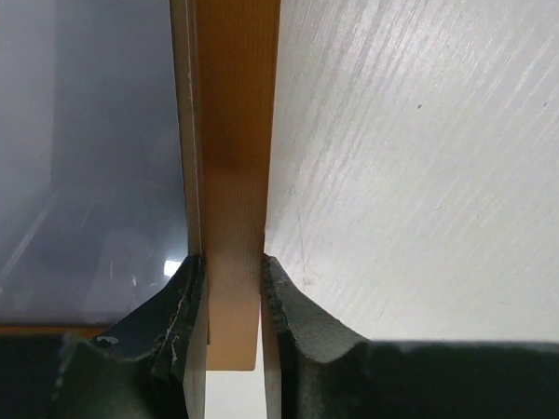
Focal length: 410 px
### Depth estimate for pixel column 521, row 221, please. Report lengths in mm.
Roughly 179mm from the viewpoint.

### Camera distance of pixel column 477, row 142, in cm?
Estimated at 15.3cm.

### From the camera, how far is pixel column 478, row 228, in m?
Close to 0.178m.

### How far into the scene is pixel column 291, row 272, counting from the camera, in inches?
Close to 7.1in.

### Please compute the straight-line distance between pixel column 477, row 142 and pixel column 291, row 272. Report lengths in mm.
Just about 90mm.

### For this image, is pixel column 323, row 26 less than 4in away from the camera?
No

